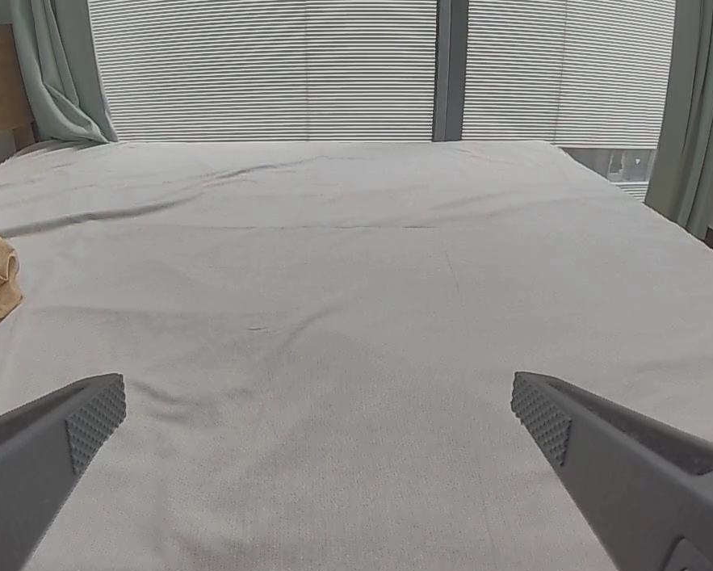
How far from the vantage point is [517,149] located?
1.32 meters

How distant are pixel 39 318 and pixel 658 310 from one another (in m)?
0.90

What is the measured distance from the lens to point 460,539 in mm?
326

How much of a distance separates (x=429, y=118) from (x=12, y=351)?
1473mm

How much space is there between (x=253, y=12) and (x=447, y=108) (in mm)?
781

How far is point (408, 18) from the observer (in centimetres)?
129.9

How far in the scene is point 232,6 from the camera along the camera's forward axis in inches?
47.21

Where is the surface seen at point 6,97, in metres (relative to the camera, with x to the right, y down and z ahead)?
(-1.259, -0.595, 1.079)

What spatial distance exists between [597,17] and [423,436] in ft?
5.27

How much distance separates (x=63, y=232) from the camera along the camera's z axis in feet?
2.38

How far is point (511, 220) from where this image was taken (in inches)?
32.85

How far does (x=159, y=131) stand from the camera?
1399 millimetres

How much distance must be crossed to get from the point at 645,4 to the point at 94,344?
1989 millimetres

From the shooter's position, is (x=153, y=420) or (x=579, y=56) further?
(x=579, y=56)

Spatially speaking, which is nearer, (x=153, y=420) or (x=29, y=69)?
(x=153, y=420)

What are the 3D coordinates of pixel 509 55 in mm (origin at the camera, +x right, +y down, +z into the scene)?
(570, -785, 1297)

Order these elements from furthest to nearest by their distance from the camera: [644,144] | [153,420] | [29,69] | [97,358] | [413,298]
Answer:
[644,144] > [29,69] > [413,298] > [97,358] > [153,420]

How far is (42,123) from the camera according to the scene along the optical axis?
1198 millimetres

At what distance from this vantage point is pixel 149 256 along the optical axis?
2.235ft

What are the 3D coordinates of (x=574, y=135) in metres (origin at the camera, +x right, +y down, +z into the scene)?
(0.866, -0.539, 1.467)

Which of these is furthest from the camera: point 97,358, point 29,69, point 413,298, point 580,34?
point 580,34

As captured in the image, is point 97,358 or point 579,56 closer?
point 97,358

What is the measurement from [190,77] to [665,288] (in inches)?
59.79
